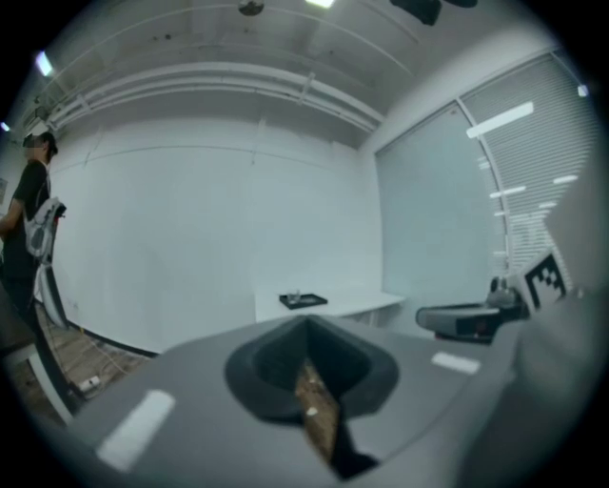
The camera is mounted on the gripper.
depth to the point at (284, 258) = 1.29 meters.
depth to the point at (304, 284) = 1.34 meters.
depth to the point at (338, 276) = 1.48 meters.
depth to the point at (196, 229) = 1.03 meters.
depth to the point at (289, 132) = 1.40 meters.
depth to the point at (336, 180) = 1.56 meters.
